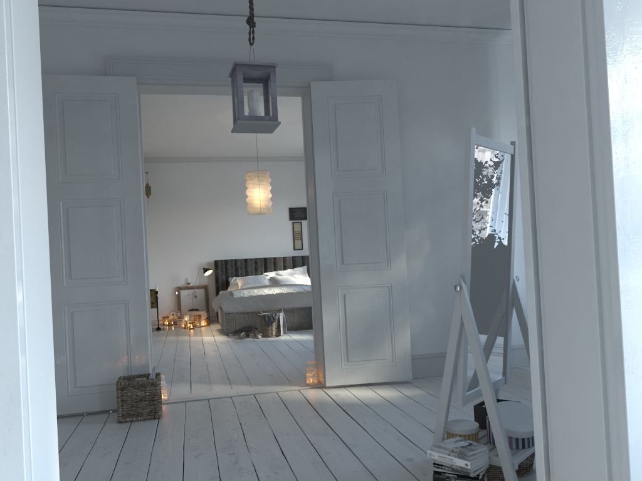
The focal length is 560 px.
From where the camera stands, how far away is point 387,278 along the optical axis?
14.0 feet

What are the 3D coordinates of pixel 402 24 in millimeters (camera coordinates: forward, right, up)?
(4397, 647, 1794)

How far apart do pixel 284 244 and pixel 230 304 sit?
2613mm

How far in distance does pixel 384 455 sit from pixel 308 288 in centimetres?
510

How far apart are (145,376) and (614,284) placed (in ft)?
10.6

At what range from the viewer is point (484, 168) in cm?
235

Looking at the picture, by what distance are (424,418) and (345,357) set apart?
1.01 m

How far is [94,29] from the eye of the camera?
13.0 feet

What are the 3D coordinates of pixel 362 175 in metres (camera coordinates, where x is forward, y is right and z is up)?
(4.27, 0.32, 0.58)

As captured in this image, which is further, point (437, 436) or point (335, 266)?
point (335, 266)

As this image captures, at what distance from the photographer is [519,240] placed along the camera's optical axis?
4.71 m

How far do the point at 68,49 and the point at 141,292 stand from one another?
1.79 m

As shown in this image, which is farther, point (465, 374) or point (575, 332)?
point (465, 374)

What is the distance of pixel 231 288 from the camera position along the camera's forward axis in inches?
357

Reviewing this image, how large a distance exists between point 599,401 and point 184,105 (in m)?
5.84

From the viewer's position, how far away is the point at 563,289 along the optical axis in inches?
58.6

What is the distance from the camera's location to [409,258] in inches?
176

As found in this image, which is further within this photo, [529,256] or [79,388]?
[79,388]

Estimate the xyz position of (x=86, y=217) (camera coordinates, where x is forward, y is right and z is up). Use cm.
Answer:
(384, -162, 23)

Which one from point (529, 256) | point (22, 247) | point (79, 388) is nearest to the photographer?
point (22, 247)

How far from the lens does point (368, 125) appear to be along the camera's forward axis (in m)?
4.27

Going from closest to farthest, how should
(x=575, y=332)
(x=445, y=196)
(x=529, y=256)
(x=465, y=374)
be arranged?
(x=575, y=332), (x=529, y=256), (x=465, y=374), (x=445, y=196)

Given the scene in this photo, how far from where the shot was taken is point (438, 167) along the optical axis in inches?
179
